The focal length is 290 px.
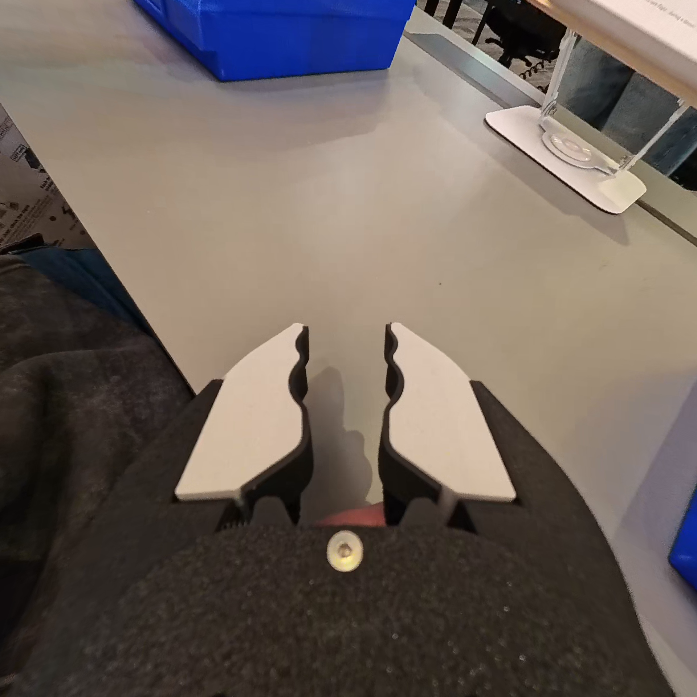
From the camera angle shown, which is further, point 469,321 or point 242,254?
point 469,321

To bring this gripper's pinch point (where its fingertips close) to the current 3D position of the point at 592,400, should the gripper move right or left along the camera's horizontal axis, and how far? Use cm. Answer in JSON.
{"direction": "right", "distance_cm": 17.8}

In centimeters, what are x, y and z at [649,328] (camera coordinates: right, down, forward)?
(27.9, -1.9, 27.1)

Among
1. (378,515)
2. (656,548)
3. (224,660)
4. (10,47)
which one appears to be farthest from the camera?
(10,47)

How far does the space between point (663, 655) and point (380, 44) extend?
603 millimetres

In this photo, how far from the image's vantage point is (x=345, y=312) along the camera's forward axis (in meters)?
0.20

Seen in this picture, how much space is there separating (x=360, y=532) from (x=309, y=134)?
34.7 cm

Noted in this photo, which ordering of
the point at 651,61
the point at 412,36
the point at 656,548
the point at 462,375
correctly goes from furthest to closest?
the point at 412,36 > the point at 651,61 > the point at 656,548 > the point at 462,375

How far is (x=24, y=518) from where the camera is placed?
0.16 meters

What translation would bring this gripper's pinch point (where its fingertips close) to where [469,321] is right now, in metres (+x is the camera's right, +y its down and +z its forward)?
(0.093, -0.011, 0.078)

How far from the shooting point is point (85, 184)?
0.20m

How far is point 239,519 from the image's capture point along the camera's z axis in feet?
0.21

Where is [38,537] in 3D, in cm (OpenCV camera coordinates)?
(-16.8, 10.2, 15.8)

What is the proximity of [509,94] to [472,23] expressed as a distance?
409.4 cm

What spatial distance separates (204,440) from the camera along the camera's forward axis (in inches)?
2.86

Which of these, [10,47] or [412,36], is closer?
[10,47]

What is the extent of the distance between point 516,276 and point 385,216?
0.13 meters

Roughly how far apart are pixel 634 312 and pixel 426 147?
275 mm

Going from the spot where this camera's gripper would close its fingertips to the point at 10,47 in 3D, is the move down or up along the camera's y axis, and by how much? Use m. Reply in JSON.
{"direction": "up", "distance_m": 0.242}

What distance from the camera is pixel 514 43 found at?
207.8cm

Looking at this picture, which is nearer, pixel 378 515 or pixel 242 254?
pixel 378 515

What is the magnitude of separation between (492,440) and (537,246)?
29.5cm

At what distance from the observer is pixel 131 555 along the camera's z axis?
52 mm

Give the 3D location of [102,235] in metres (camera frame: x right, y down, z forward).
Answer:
(-0.152, -0.070, 0.181)

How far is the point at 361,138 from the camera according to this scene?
1.023 feet

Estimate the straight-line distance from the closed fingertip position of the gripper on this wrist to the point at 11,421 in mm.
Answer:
219

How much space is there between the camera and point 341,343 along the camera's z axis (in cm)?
18.5
